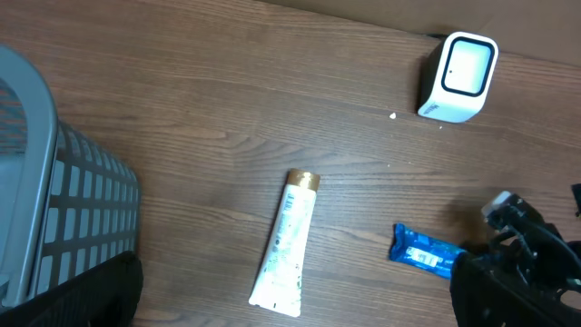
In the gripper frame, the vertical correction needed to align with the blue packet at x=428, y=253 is 247 millimetres down.
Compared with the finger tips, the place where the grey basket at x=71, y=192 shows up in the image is higher.
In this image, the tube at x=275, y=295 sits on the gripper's left.
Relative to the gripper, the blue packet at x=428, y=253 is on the right.
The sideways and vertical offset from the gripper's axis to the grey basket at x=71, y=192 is 184 millimetres left and 56 millimetres down.
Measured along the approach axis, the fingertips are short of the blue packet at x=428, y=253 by 272 millimetres.
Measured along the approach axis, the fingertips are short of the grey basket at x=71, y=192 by 138 millimetres.
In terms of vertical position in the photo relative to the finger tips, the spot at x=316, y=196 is further up.
